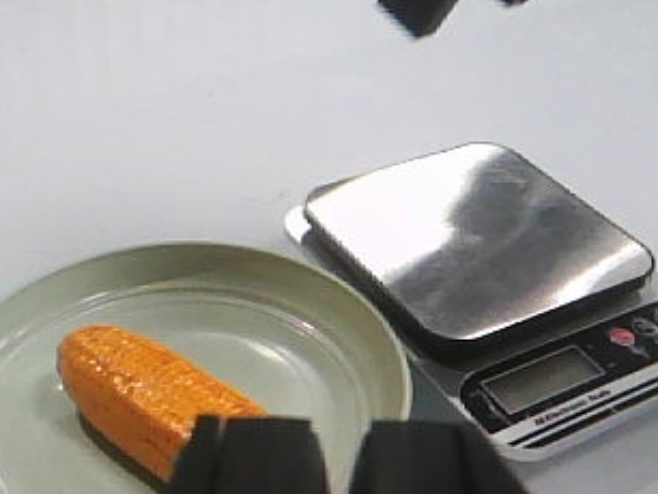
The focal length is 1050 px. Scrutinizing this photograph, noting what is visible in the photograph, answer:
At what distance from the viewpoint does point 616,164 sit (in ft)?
2.174

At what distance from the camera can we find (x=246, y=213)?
0.602m

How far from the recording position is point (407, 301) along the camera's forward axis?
47.9 cm

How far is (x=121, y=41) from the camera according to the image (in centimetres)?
78.4

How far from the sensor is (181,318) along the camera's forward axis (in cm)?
50.9

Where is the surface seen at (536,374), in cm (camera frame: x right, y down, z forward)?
(9.1, 5.6, 46.3)

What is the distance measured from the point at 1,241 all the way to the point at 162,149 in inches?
4.99

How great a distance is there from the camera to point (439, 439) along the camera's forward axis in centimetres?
10.9

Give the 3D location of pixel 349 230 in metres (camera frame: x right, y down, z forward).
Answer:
(0.010, -0.008, 0.523)

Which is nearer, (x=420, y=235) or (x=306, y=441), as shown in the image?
(x=306, y=441)

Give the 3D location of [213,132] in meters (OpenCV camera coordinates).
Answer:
(-0.074, -0.074, 0.678)

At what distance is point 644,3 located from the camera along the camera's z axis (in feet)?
2.883

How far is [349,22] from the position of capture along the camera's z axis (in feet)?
2.710

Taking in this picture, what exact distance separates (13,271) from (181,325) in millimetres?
107

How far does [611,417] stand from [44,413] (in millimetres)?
242

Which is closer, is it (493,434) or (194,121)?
(493,434)

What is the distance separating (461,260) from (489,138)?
0.199 meters

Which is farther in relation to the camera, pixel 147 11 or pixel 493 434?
pixel 147 11

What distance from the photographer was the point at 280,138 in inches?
26.58

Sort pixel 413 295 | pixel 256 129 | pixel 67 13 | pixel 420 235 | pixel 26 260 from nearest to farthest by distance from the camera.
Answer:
pixel 413 295
pixel 420 235
pixel 26 260
pixel 256 129
pixel 67 13

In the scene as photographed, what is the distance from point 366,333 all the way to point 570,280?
0.334 ft

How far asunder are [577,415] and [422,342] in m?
0.073

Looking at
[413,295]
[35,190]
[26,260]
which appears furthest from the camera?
[35,190]
